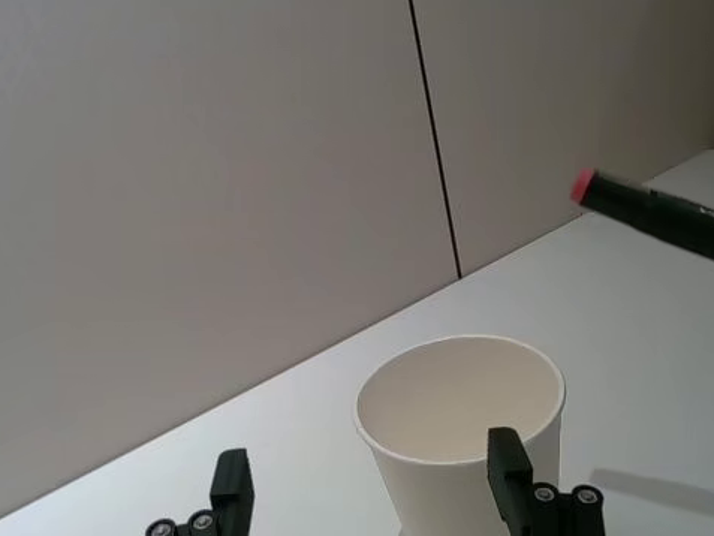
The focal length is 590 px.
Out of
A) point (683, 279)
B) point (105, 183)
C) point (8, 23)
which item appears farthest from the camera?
point (683, 279)

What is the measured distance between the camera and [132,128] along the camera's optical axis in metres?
0.401

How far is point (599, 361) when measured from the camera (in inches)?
16.88

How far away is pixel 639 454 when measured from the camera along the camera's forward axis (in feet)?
1.126

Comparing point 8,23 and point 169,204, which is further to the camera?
point 169,204

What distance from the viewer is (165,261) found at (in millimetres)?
434

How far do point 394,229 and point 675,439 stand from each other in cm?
28.1

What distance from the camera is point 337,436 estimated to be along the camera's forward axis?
0.412m

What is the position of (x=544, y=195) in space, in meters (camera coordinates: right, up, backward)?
(0.200, 0.077, -0.632)

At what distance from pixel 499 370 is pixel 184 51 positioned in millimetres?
303

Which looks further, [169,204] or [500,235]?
[500,235]

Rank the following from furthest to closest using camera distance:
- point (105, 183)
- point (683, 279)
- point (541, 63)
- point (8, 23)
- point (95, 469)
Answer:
point (541, 63) > point (683, 279) > point (95, 469) > point (105, 183) > point (8, 23)

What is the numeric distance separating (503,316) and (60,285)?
34.8 centimetres

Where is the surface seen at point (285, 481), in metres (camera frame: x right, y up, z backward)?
(-0.047, -0.138, -0.381)

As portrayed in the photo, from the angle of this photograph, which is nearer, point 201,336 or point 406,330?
point 201,336

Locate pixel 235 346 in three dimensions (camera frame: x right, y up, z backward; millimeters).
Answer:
(-99, -64, -482)

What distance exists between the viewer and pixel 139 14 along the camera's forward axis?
38.6cm

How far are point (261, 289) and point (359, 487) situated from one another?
184 mm

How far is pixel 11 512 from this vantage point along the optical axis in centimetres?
41.0

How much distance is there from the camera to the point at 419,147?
1.751 ft

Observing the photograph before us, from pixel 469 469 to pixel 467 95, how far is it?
41.3cm

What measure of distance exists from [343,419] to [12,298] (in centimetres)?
24.0

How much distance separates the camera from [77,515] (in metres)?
0.389
